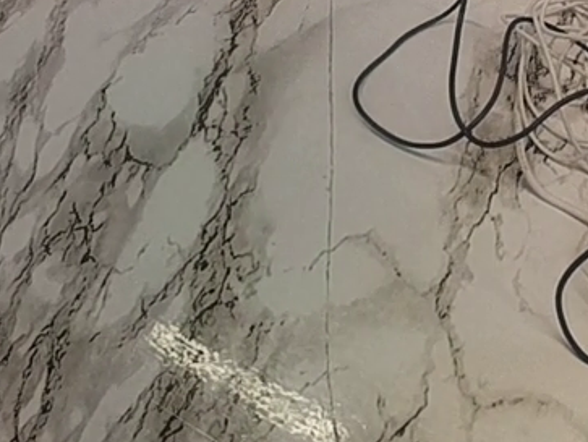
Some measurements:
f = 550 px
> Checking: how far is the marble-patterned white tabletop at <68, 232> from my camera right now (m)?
0.190 m
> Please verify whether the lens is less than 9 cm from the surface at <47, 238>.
no
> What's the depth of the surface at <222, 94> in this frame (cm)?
20.6 cm
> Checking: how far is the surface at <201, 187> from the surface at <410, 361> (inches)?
3.6 in
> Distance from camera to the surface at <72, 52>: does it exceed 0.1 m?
yes
